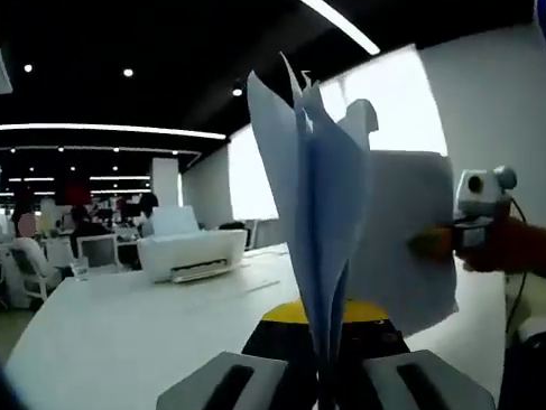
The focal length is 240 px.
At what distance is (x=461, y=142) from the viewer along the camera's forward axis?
1673mm

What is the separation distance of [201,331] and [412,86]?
2.74 m

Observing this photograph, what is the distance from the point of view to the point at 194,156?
5990 mm

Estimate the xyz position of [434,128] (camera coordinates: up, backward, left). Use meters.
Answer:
(0.766, -1.879, -1.595)

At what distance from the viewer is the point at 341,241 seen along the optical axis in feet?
0.23

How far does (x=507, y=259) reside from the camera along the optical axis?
0.19 meters

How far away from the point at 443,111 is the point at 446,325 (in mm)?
2381

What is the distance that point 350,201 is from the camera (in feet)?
0.23

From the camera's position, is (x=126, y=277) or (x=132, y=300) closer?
(x=132, y=300)

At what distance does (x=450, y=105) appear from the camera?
170.7 cm

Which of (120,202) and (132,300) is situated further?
(120,202)

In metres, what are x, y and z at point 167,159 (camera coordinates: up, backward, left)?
(1.025, -5.259, 2.588)

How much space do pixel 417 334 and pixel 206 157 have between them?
584.2 cm

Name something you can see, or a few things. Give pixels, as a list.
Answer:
- white table (108, 345)

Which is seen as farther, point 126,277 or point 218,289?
point 126,277

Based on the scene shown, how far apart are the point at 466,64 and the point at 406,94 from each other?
31.92 inches

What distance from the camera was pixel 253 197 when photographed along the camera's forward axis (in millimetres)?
4206

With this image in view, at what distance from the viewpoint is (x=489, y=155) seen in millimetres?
1463
